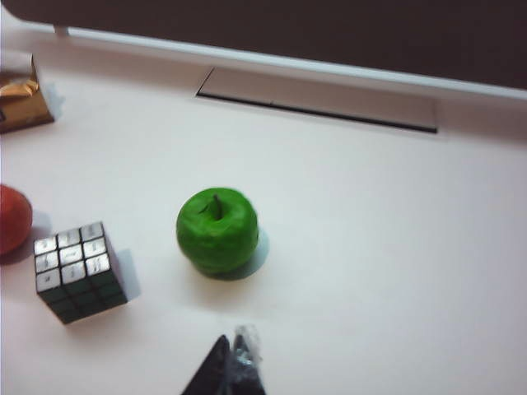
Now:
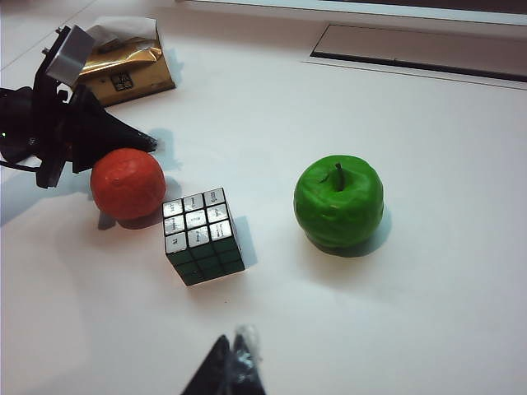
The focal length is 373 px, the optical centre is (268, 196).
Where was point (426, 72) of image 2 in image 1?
[300, 115]
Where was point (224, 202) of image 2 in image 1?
[102, 236]
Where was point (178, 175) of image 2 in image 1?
[55, 211]
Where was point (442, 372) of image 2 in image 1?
[311, 375]
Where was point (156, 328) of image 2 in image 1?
[27, 374]
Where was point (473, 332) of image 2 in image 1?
[336, 336]
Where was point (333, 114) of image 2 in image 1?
[217, 150]
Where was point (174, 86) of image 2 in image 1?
[52, 120]
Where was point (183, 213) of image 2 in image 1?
[56, 249]
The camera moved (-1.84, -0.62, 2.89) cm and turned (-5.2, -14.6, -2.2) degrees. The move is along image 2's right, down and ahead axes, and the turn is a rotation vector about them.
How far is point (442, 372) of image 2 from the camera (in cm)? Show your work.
In image 1: (311, 375)
Lens distortion: small
With the camera's turn undone = (311, 375) rotated by (5.2, 14.6, 2.2) degrees = (402, 348)
Disparity in x = 402 - 442 = -40 px
Pixels from centre = 402 - 268 = 134 px
Depth = (focal length * move right - pixels from centre * move ahead) / disparity = (373 * (-1.84) - 134 * 2.89) / (-40) = (-686.32 - 387.26) / (-40) = -1073.58 / (-40) = 26.8 cm
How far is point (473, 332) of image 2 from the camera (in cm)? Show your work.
In image 1: (336, 336)
Lens distortion: small
With the camera's turn undone = (336, 336) rotated by (5.2, 14.6, 2.2) degrees = (432, 312)
Disparity in x = 432 - 473 = -41 px
Pixels from centre = 432 - 268 = 164 px
Depth = (focal length * move right - pixels from centre * move ahead) / disparity = (373 * (-1.84) - 164 * 2.89) / (-41) = (-686.32 - 473.96) / (-41) = -1160.28 / (-41) = 28.3 cm
